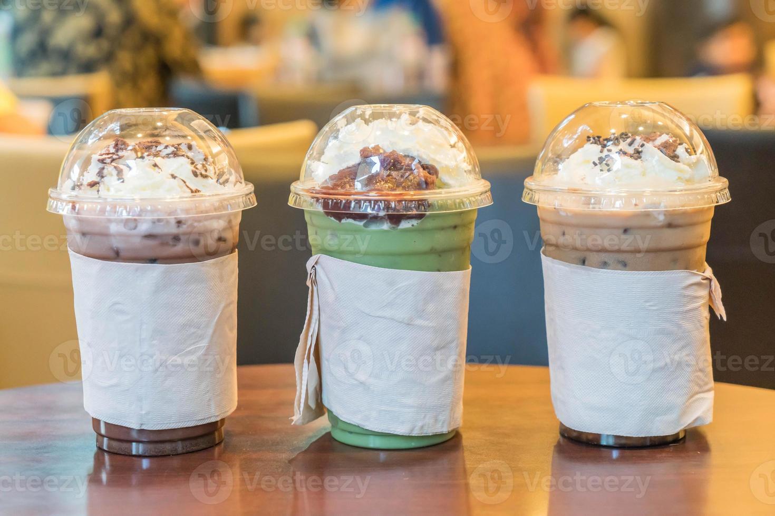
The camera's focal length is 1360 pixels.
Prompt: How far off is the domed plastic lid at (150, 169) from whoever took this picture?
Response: 66.3 cm

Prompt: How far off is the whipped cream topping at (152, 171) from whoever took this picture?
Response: 66.2 cm

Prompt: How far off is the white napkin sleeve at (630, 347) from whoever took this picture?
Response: 67.1 cm

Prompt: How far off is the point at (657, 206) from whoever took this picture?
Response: 65.6 cm

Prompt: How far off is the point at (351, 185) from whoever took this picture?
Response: 66.8 cm

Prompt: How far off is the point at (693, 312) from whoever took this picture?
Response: 67.6 cm

